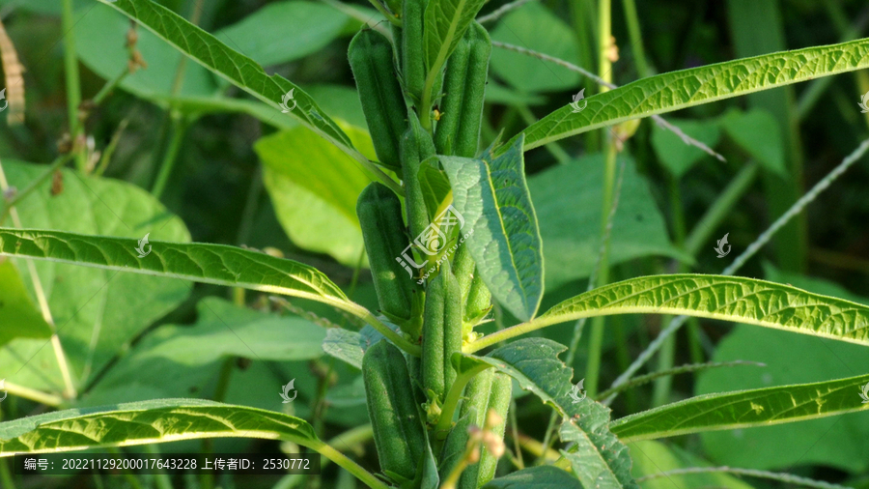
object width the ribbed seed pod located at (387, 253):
0.7 cm
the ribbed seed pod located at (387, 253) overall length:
2.9 cm
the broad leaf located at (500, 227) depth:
16.3 cm
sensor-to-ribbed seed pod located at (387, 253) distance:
20.1 cm
